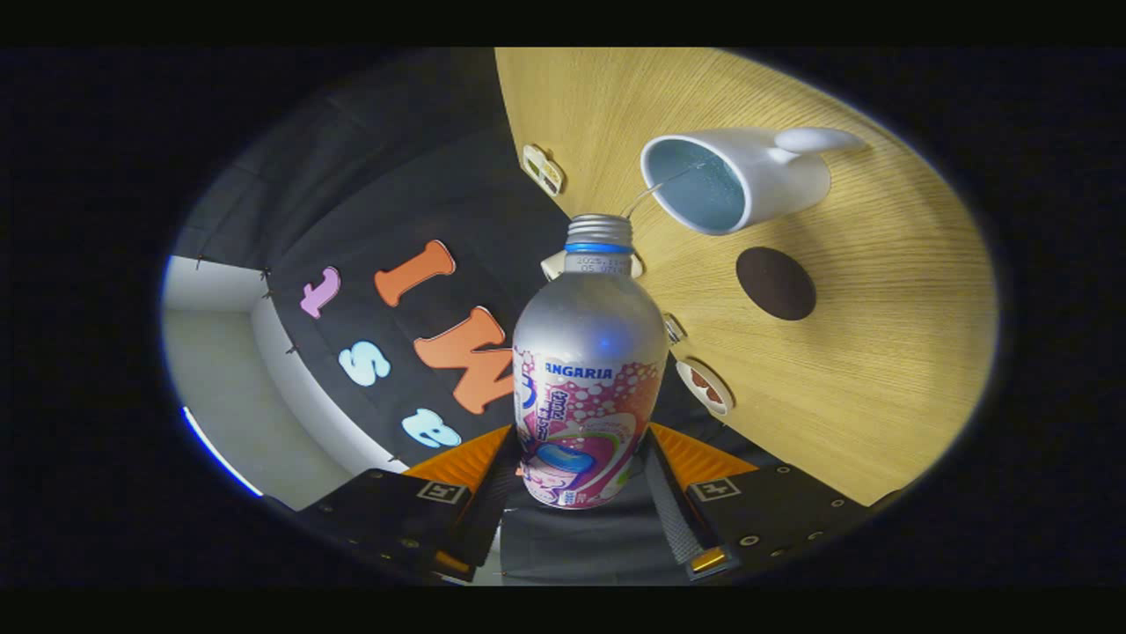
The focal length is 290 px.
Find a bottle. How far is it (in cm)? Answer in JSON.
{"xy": [588, 337], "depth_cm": 9.4}
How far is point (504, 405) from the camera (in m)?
0.856
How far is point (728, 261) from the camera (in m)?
0.230
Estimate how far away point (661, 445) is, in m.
0.113
